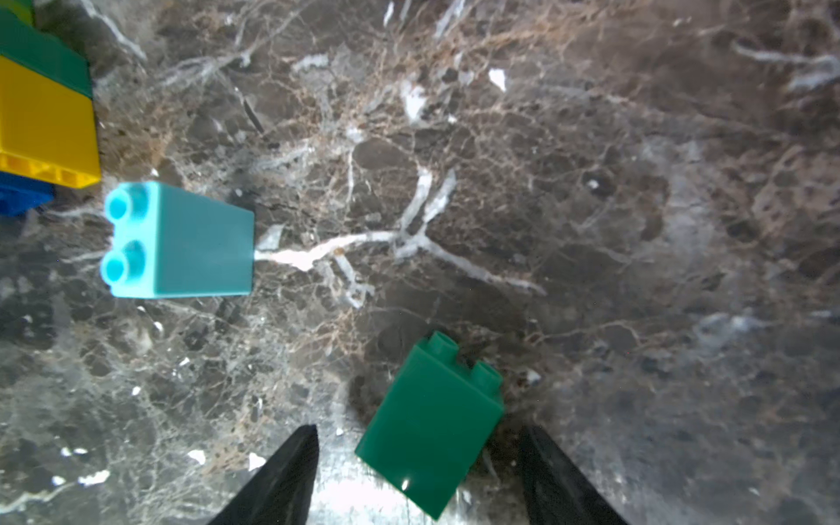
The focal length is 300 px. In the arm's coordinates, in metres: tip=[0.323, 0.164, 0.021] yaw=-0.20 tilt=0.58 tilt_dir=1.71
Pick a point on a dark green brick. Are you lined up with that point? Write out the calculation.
Dark green brick: at (432, 426)
Spot straight below the gripper: (417, 438)
Error right in the picture ~ 0.006 m
Error up in the picture ~ 0.005 m
Picture right, in the arm's axes = (cos(yaw), sin(yaw)) = (cos(-0.20), sin(-0.20)) = (0.980, -0.199)
Picture up, in the arm's axes = (-sin(yaw), cos(yaw)) = (0.199, 0.980)
Move = error right * picture right + error up * picture up = 0.006 * (0.980, -0.199) + 0.005 * (0.199, 0.980) = (0.007, 0.004) m
Target = tip + move = (0.323, 0.164) + (0.007, 0.004) = (0.330, 0.168) m
Length of the move = sqrt(0.007**2 + 0.004**2) = 0.008 m
Lined up (within 0.02 m)? 0.008 < 0.02, so yes
